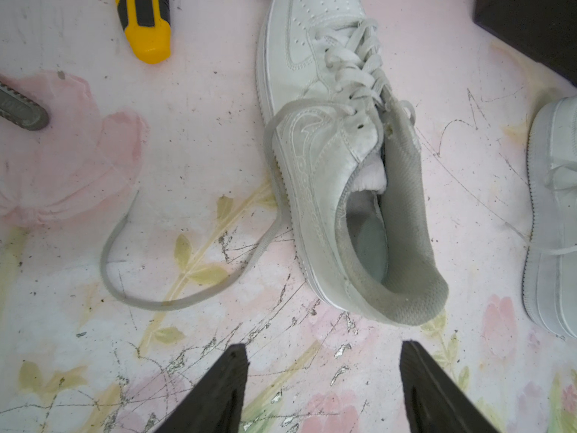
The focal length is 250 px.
How far ahead, along the approach direction, is the yellow utility knife from the gripper fingers?
A) 0.587 metres B) 0.320 metres C) 0.095 metres D) 0.174 metres
D) 0.174 metres
Would you need to slide right to line up with the yellow utility knife?
A) No B) Yes
A) No
